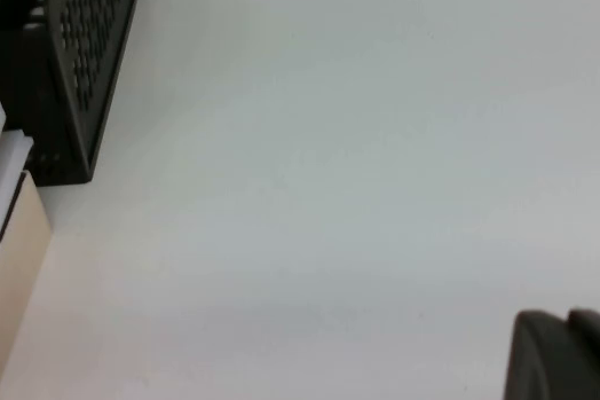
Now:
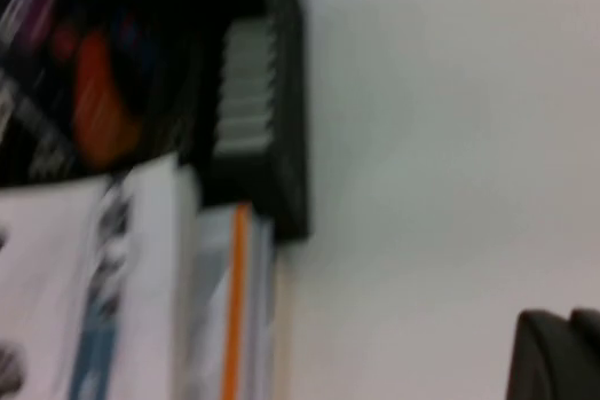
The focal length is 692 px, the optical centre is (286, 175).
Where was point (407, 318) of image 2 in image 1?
[190, 263]
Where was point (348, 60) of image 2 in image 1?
[165, 30]
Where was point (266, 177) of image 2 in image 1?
[23, 60]
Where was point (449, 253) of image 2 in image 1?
[251, 202]
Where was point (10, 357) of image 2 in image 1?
out of view
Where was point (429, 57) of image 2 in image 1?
[254, 35]
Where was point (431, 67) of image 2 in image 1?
[254, 42]
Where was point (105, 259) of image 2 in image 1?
out of view
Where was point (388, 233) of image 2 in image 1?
[183, 181]
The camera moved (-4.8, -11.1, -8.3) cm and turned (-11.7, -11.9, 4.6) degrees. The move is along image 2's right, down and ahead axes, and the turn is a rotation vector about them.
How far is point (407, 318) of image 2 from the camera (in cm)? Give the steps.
Match in image 1: (190, 263)
Lens distortion: small
Without the rotation = (190, 263) rotated by (11.7, 11.9, -4.6) degrees = (336, 122)
Shift in y = 122 - 318 = -196 px
Pixels from centre = 122 - 175 = -53 px
Depth = (focal length · move down - pixels from centre · move ahead) / shift = (692 · (-11.1) - (-53) · (-8.3)) / (-196) = (-7681.2 - 439.9) / (-196) = -8121.1 / (-196) = 41.4 cm
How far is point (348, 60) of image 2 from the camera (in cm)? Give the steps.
Match in image 1: (165, 30)
Lens distortion: small
Without the rotation = (165, 30) rotated by (11.7, 11.9, -4.6) degrees = (290, -118)
Shift in y = -118 - 60 = -178 px
Pixels from centre = -118 - 175 = -293 px
Depth = (focal length · move down - pixels from centre · move ahead) / shift = (692 · (-11.1) - (-293) · (-8.3)) / (-178) = (-7681.2 - 2431.9) / (-178) = -10113.1 / (-178) = 56.8 cm
